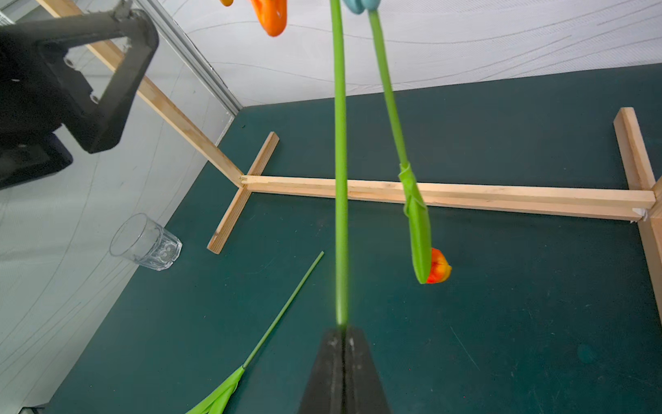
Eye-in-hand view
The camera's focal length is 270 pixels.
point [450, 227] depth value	373 mm
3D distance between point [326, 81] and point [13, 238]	659 mm
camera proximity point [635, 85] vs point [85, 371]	point [635, 85]
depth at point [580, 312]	276 mm
